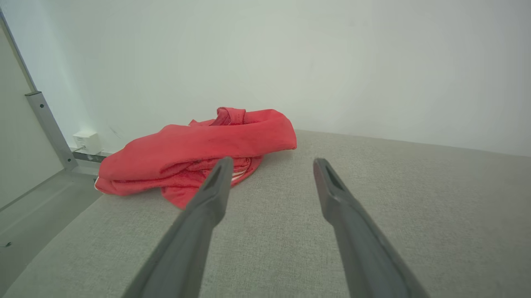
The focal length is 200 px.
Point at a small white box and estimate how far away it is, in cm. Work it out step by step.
Pixel: (87, 140)
Endpoints: (83, 130), (91, 154)
Apparent size = √((91 − 83)² + (154 − 130)²) = 25 px
True size ≈ 10.8 cm
Depth = focal length × true size / apparent size = 200 × 10.8 / 25 = 86.4 cm
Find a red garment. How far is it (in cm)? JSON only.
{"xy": [199, 144], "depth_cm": 26.6}
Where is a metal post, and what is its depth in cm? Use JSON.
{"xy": [49, 128], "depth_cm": 69.0}
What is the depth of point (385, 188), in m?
0.293
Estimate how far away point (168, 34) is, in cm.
60.6
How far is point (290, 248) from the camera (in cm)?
21.9
